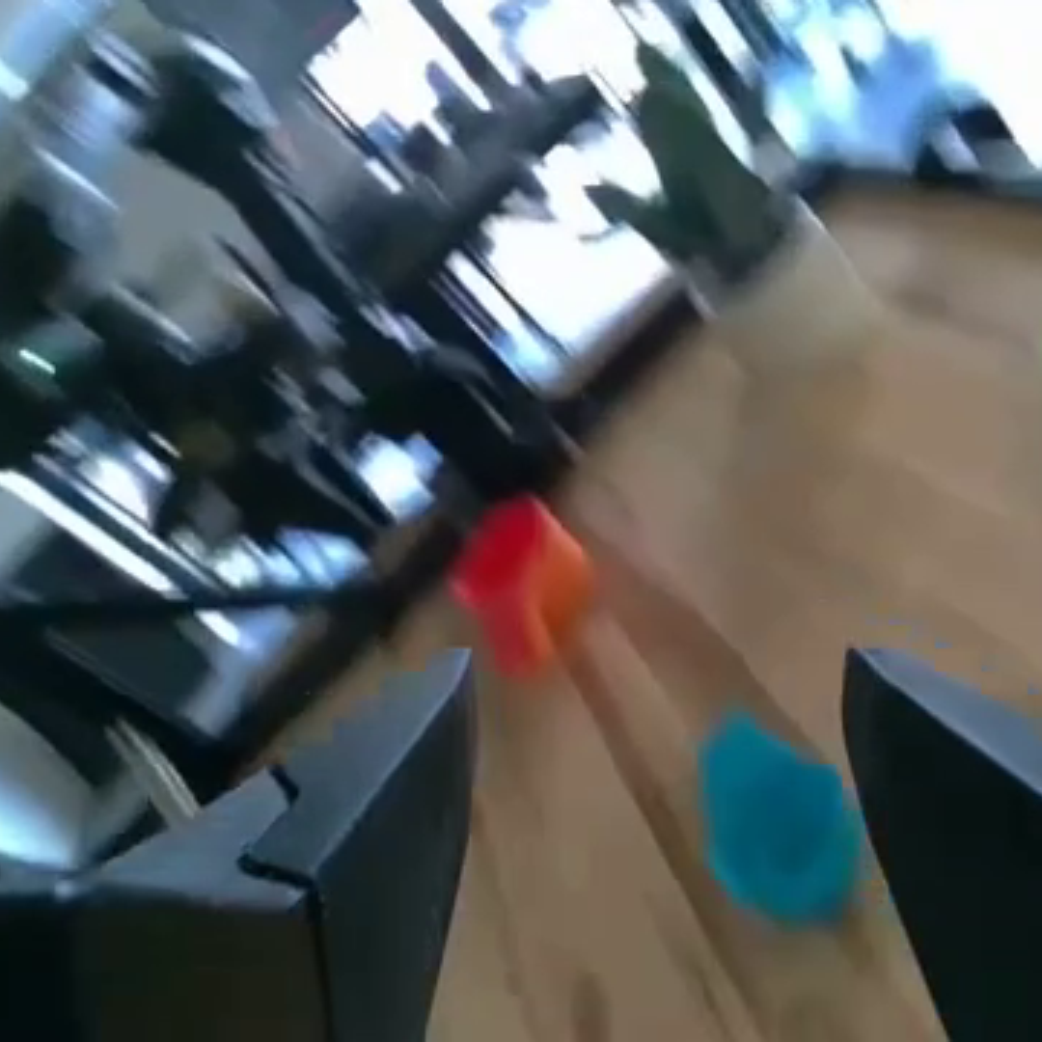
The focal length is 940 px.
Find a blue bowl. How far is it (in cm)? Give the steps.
Location: (785, 849)
Endpoints: (773, 735), (793, 922)
Size in the image = sqrt((793 - 773)^2 + (922 - 735)^2) = 188 px
Real size ≈ 7.9 cm
Depth = focal length * real size / size in the image = 940 * 7.9 / 188 = 39.5 cm
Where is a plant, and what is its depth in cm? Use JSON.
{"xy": [716, 215], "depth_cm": 55.5}
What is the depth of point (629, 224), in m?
0.572
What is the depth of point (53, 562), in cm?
348.7
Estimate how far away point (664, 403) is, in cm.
73.6
